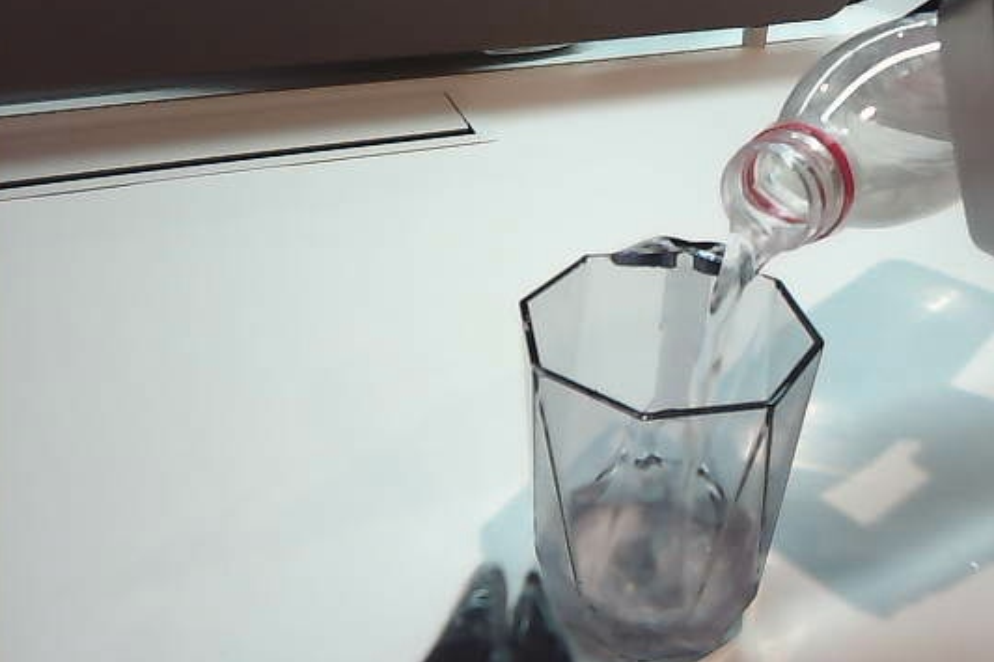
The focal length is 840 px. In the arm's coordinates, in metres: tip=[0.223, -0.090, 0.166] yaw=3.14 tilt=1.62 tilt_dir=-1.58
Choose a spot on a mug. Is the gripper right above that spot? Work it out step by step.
Mug: at (668, 450)
Where the gripper would land: below the picture
Offset right in the picture ≈ 0.027 m
Offset up in the picture ≈ 0.094 m
Picture right, in the arm's axes = (cos(yaw), sin(yaw)) = (cos(3.14), sin(3.14)) = (-1.000, 0.002)
Picture up, in the arm's axes = (-sin(yaw), cos(yaw)) = (-0.002, -1.000)
Move = offset right × picture right + offset up × picture up = 0.027 × (-1.000, 0.002) + 0.094 × (-0.002, -1.000) = (-0.027, -0.094) m
New position = tip + move = (0.223, -0.090) + (-0.027, -0.094) = (0.196, -0.184) m
Distance to move = √((-0.027)² + (-0.094)²) = 0.098 m
Lined up (within 0.02 m)? 0.098 ≥ 0.02, so no
